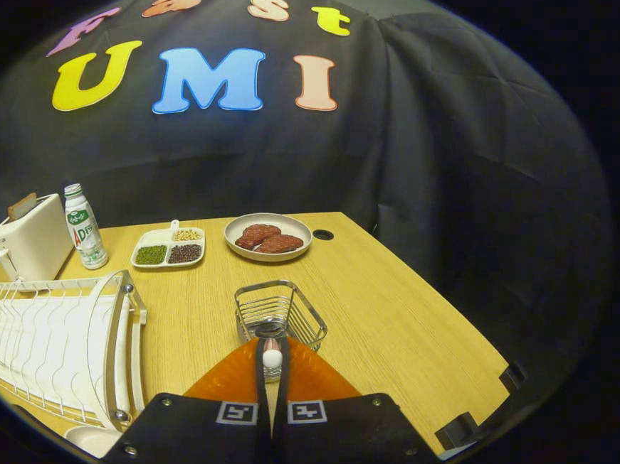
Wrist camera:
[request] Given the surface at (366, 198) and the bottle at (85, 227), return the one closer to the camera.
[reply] the bottle at (85, 227)
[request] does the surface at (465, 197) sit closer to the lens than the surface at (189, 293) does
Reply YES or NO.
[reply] NO.
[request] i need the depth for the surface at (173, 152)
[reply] It's 0.561 m away.
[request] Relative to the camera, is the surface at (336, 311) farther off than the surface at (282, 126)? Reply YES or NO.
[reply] NO.
